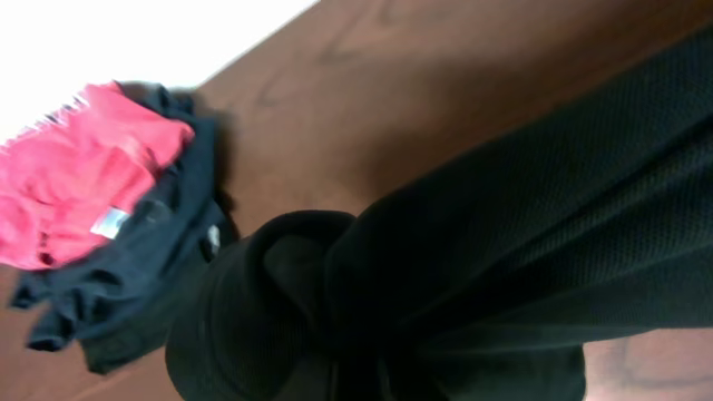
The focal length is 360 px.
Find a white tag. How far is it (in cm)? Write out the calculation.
Position in the image: (107, 226)
Edges: (101, 235), (118, 210)
Span in the image = √((118 − 101)² + (235 − 210)²) = 30 px
True span ≈ 3.4 cm
Distance = focal length × true span / span in the image = 360 × 3.4 / 30 = 40.8 cm
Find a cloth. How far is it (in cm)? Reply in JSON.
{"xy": [82, 165], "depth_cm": 40.5}
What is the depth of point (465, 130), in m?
0.408
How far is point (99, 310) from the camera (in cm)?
40.6
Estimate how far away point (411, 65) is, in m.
0.453
